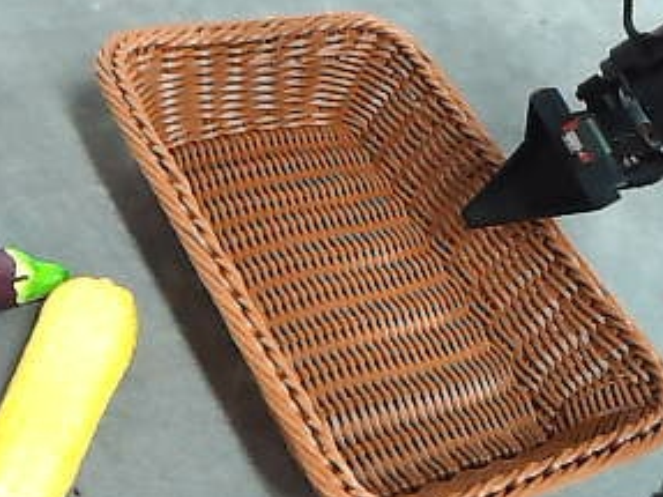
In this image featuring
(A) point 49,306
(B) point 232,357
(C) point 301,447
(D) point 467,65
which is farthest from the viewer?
(D) point 467,65

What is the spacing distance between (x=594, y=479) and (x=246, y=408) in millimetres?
177

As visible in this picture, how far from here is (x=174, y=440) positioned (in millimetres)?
452

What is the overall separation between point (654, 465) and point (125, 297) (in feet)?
0.92

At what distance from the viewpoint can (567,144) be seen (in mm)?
481

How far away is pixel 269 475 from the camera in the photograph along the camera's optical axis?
0.46 metres

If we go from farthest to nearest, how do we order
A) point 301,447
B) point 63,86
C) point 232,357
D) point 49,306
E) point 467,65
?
point 467,65 > point 63,86 > point 232,357 > point 49,306 > point 301,447

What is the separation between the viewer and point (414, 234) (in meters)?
0.58

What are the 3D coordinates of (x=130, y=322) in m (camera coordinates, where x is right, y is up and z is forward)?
(-0.086, -0.032, 0.445)

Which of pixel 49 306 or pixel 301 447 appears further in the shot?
pixel 49 306

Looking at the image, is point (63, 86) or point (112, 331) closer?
point (112, 331)

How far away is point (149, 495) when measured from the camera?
430mm

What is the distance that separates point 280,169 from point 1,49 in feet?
0.55

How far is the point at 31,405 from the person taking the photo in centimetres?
39.9

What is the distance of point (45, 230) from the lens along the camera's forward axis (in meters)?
0.51

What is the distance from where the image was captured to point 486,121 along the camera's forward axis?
679 mm

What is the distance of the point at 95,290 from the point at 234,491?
105 millimetres

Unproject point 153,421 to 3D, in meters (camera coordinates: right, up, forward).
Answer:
(-0.078, -0.076, 0.454)

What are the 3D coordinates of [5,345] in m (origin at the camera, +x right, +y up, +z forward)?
(-0.143, -0.043, 0.455)

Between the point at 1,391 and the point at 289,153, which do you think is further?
the point at 289,153

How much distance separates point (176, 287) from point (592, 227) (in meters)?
0.27

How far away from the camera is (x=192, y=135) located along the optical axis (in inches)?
22.35

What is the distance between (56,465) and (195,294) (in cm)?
13.9
